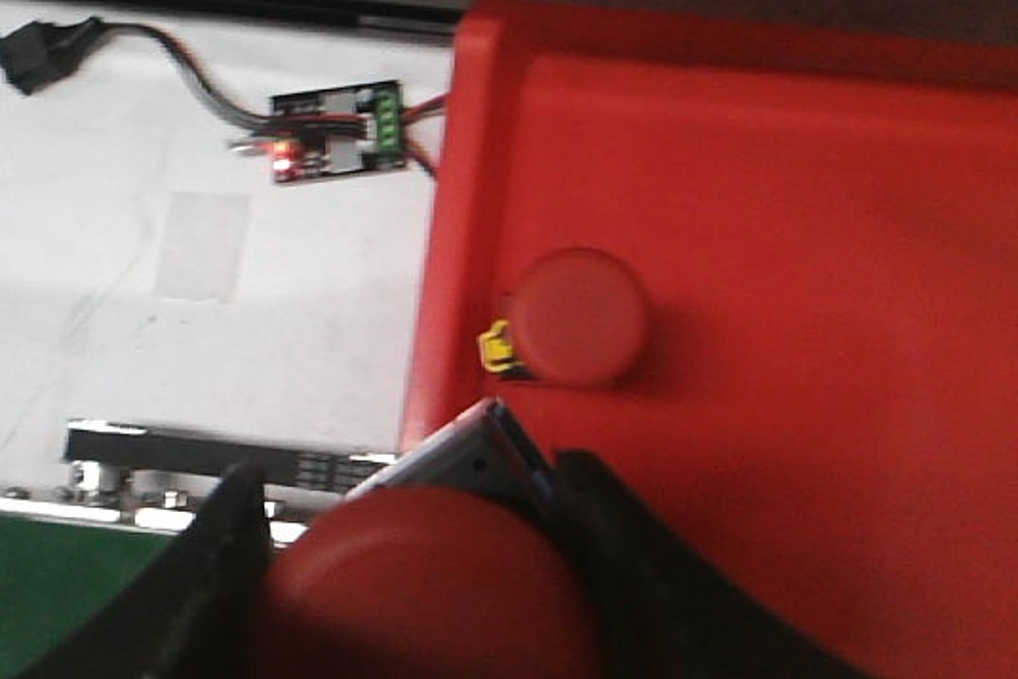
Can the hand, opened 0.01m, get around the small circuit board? No.
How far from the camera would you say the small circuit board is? 0.34m.
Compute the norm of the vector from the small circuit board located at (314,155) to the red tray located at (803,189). 0.17m.
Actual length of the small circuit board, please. 0.05m.
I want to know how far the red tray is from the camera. 0.32m.
